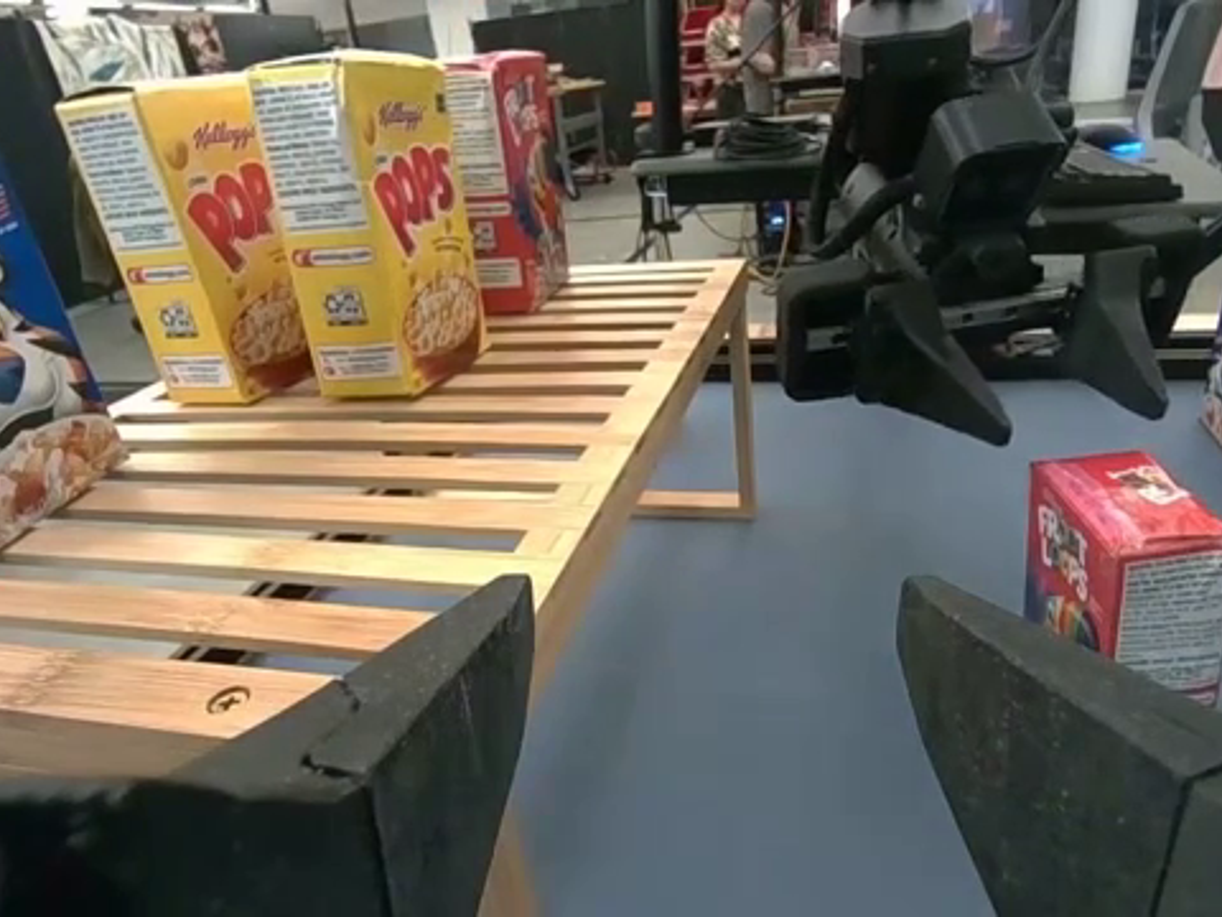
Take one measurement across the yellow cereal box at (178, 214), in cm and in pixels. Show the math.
Real size ≈ 11.9 cm
Edges: (148, 83), (223, 401)
Size in the image = √((223 − 148)² + (401 − 83)²) = 327 px
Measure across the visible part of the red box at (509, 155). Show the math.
Real size ≈ 11.8 cm
Edges: (491, 55), (538, 308)
Size in the image = √((538 − 491)² + (308 − 55)²) = 257 px
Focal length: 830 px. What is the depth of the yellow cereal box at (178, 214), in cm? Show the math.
Distance = focal length × real size / size in the image = 830 × 11.9 / 327 = 30.2 cm
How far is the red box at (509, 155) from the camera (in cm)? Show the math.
Distance = focal length × real size / size in the image = 830 × 11.8 / 257 = 38.1 cm
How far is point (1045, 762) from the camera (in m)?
0.074
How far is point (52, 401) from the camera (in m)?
0.261
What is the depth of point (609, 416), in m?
0.293
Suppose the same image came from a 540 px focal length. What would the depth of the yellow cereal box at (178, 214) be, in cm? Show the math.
Distance = focal length × real size / size in the image = 540 × 11.9 / 327 = 19.7 cm
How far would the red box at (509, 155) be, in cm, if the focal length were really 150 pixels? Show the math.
Distance = focal length × real size / size in the image = 150 × 11.8 / 257 = 6.9 cm
